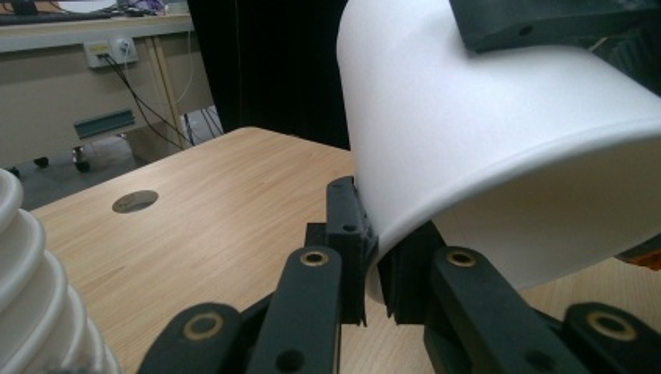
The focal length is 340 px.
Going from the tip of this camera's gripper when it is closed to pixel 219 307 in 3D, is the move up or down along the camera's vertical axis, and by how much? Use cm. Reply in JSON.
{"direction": "down", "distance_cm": 2.0}

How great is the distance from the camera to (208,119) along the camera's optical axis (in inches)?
68.69

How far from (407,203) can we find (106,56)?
153.2cm

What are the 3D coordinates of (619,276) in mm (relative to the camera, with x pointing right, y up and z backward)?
(232, -72, -270)

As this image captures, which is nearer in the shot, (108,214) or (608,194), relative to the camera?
(608,194)

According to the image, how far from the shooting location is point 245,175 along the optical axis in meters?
0.445

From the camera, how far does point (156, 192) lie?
1.360 ft

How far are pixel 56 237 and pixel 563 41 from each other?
436 mm

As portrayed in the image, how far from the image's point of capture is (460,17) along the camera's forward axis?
0.238ft

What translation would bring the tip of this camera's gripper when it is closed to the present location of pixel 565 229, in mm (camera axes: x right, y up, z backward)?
(85, -15, -24)

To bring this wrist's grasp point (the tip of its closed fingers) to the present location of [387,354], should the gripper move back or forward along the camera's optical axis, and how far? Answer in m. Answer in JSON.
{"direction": "forward", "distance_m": 0.108}

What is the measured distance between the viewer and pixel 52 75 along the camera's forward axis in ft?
3.814

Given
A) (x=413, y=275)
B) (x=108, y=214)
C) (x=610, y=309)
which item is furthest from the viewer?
(x=108, y=214)

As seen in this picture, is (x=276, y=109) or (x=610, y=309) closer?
(x=610, y=309)

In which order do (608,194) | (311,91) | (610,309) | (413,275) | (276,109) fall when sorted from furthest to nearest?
(276,109) > (311,91) > (608,194) > (413,275) > (610,309)

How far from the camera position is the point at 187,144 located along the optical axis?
5.453 feet

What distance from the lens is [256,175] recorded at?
44.4 cm

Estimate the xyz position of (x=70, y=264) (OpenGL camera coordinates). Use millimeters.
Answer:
(-238, -70, -307)

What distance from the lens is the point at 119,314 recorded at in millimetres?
256

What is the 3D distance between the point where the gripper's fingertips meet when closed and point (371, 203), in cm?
2.5

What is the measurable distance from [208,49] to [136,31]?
0.914ft

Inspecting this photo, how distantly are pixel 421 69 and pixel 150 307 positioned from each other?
0.270 m

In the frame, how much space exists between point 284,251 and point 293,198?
0.092m

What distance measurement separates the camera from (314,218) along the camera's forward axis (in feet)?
1.159

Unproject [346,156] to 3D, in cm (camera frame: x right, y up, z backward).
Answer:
(2.2, 4.3, -48.0)

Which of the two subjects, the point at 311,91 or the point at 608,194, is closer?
the point at 608,194
